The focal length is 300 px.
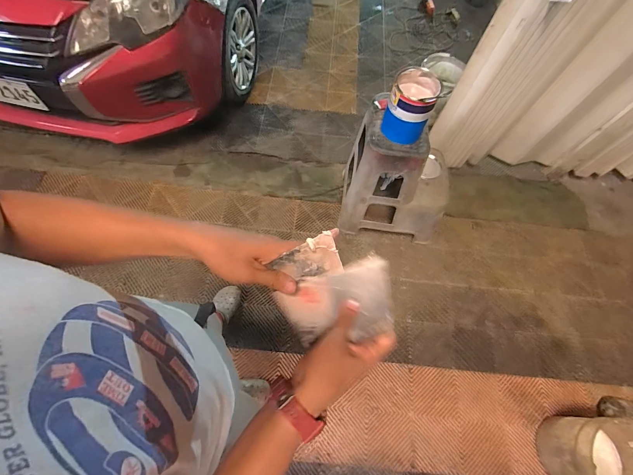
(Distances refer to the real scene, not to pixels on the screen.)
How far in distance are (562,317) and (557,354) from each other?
20.0 cm

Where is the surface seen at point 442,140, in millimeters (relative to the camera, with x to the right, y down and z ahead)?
(673, -521, 1619)

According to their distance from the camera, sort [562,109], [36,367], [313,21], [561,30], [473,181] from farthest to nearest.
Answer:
1. [313,21]
2. [473,181]
3. [562,109]
4. [561,30]
5. [36,367]

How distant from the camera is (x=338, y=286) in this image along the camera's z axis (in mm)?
404

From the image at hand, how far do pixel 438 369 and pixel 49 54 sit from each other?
80.88 inches

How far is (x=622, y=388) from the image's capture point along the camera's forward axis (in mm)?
1376

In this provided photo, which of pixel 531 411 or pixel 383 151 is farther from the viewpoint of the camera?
pixel 531 411

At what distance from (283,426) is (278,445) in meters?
0.018

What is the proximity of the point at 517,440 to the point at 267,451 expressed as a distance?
1491 millimetres

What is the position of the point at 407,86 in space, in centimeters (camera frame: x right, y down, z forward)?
(32.6, -54.1, 108.7)

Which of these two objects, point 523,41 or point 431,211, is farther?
point 431,211

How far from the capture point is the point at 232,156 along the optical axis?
179.5cm

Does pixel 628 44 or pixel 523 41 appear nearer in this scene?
pixel 523 41

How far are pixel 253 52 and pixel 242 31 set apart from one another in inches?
8.11

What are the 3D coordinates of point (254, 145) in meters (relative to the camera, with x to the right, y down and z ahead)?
(-0.370, -0.551, 1.813)

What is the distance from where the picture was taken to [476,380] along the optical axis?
1.389 metres

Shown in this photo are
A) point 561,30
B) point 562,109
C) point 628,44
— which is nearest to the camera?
point 561,30

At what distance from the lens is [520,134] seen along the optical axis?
1683 mm

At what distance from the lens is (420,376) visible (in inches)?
54.73

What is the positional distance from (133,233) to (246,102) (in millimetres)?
1796

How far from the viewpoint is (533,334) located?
1465 millimetres

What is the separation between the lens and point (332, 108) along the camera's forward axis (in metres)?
2.026

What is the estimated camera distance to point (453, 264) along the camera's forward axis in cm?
162.1
